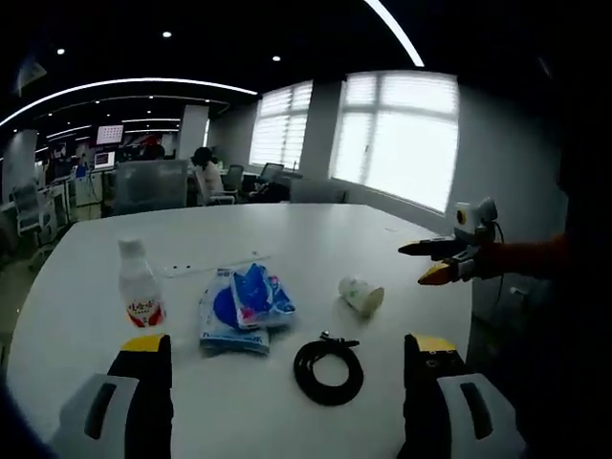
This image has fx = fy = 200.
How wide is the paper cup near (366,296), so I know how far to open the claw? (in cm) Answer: ~5.5 centimeters
